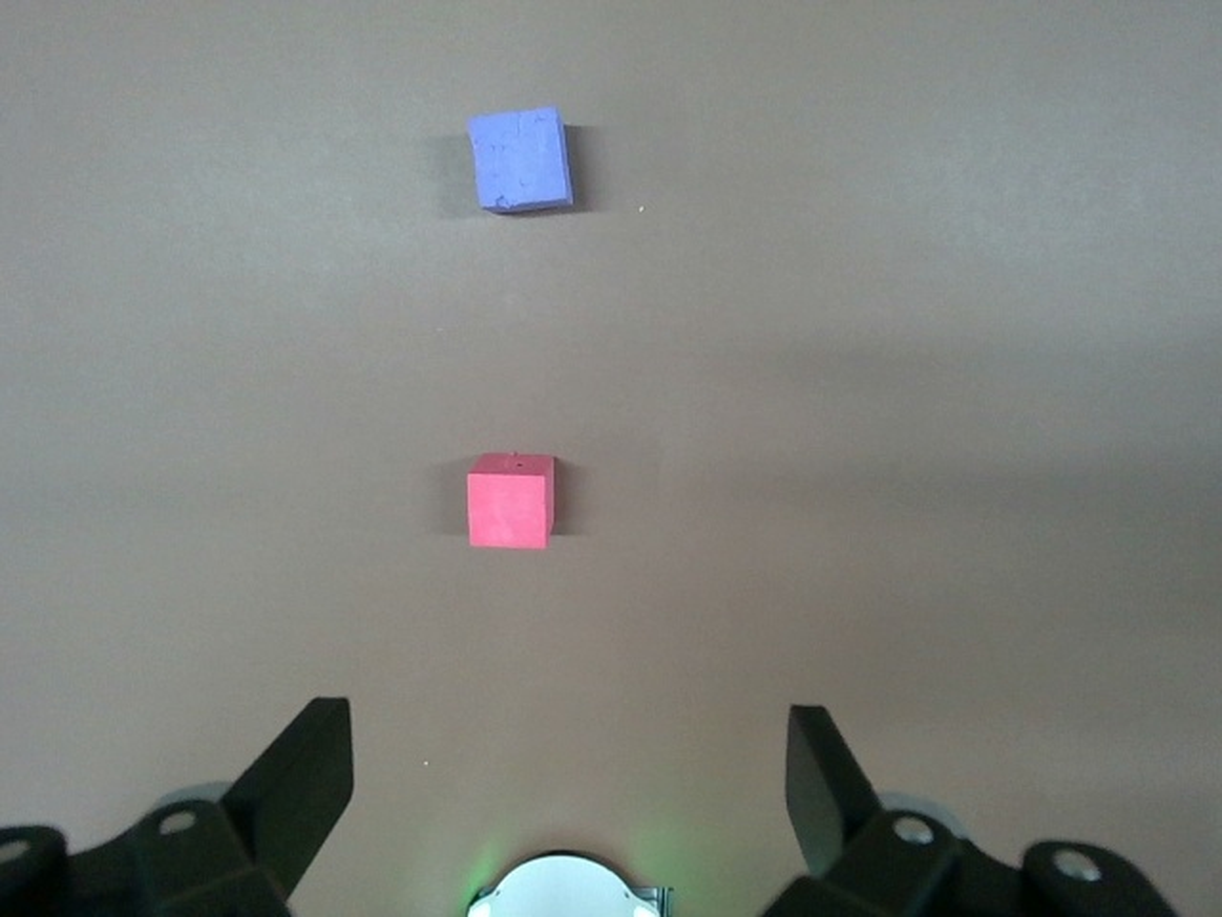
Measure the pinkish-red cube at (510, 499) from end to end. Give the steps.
Real span ~ 7.6 cm
Opposite edges: (510, 453), (510, 547)
Span in pixels = 547 - 453 = 94 px
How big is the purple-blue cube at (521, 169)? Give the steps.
Real span ~ 6.3 cm
Opposite edges: (516, 112), (526, 210)
Span in pixels = sqrt((526 - 516)**2 + (210 - 112)**2) = 99 px
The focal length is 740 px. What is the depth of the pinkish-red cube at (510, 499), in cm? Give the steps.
Depth = focal length * real span / span in pixels = 740 * 7.6 / 94 = 59.8 cm
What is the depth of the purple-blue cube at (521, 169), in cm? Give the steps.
Depth = focal length * real span / span in pixels = 740 * 6.3 / 99 = 47.1 cm
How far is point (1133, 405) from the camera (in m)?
0.59
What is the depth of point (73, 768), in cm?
70.8
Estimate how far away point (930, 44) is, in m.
0.53
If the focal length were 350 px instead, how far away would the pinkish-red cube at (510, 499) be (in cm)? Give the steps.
Depth = focal length * real span / span in pixels = 350 * 7.6 / 94 = 28.3 cm
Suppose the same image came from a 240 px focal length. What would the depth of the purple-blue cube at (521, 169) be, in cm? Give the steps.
Depth = focal length * real span / span in pixels = 240 * 6.3 / 99 = 15.3 cm
